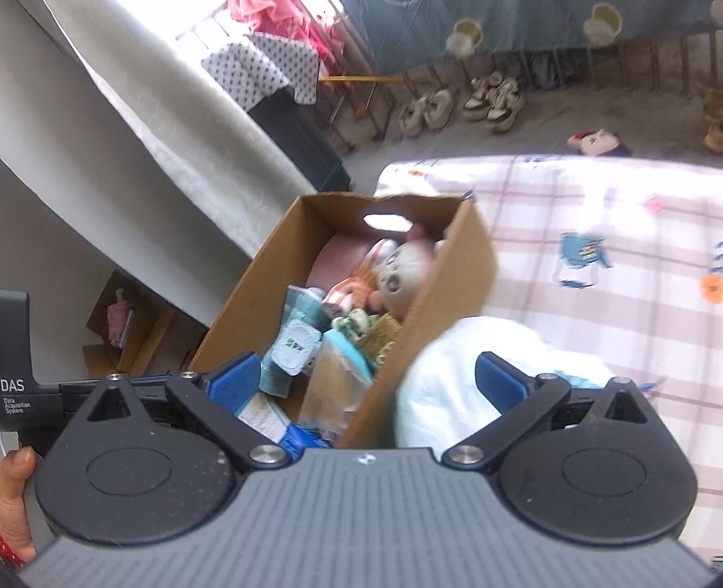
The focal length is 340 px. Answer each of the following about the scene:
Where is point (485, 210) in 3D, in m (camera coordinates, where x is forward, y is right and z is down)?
(0.467, 0.173, -0.099)

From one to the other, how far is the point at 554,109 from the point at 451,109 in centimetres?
46.8

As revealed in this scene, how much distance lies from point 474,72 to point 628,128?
0.741 meters

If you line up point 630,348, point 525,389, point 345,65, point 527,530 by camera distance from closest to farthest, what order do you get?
point 527,530 < point 525,389 < point 630,348 < point 345,65

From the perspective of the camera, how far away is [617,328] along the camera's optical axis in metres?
0.289

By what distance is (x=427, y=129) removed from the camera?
1.411 metres

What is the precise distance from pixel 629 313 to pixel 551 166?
25.5 cm

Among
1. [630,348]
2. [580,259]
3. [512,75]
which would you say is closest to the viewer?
[630,348]

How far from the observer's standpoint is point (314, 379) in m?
0.396

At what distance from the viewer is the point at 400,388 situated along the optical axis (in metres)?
0.269

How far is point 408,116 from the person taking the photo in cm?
142.3

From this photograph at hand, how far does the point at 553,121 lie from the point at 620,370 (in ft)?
3.748

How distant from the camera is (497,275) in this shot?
0.408m

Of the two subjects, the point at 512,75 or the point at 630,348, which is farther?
the point at 512,75

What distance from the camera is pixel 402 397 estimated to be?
0.851 ft

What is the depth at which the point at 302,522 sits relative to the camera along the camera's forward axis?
0.129ft

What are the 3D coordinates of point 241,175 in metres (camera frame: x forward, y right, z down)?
(0.862, -0.345, -0.285)

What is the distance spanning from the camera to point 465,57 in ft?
3.746

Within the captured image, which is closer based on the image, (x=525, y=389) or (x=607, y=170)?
(x=525, y=389)

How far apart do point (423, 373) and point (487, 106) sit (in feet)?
4.239

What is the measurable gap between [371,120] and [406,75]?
29.4 centimetres

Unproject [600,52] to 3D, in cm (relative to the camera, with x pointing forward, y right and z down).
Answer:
(85.3, 91.4, -88.4)

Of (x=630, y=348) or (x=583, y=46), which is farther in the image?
(x=583, y=46)
